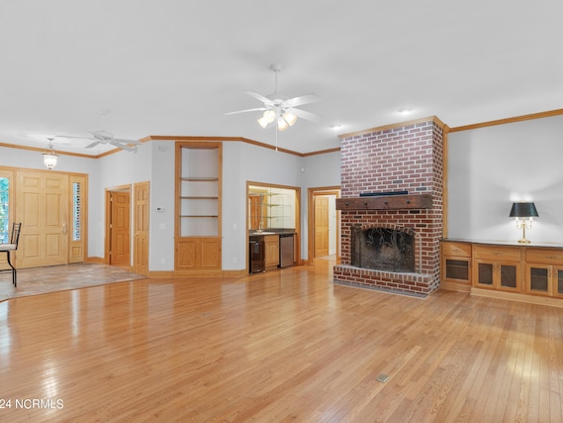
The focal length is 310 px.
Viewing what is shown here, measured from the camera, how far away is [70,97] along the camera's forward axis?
4337 mm

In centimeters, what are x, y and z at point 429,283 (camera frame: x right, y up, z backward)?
(229, -111, -473)

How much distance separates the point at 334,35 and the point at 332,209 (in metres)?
7.55

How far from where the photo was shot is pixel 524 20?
2.50 meters

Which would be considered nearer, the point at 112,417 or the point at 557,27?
the point at 112,417

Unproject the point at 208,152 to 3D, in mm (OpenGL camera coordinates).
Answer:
(-1541, 1255, -6672)

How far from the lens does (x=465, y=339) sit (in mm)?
3102

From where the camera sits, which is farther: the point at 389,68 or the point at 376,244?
the point at 376,244

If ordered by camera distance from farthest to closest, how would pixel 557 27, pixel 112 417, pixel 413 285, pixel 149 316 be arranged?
1. pixel 413 285
2. pixel 149 316
3. pixel 557 27
4. pixel 112 417

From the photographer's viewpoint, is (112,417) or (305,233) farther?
(305,233)

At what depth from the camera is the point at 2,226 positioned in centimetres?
713

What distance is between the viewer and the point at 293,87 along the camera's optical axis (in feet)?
12.6

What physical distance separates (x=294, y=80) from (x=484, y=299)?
410 centimetres

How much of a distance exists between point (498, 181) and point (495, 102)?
1.38 meters

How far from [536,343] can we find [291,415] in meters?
2.65

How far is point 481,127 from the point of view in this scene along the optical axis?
511 centimetres

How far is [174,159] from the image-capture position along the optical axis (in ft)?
21.0

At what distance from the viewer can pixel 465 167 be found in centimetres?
526

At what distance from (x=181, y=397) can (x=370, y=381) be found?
4.50 feet

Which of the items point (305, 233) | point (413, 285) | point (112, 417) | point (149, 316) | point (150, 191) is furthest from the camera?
point (305, 233)

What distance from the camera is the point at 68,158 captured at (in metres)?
8.04

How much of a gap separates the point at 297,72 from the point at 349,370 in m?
2.99

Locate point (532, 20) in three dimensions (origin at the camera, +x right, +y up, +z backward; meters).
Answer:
(2.07, 1.57, -2.49)
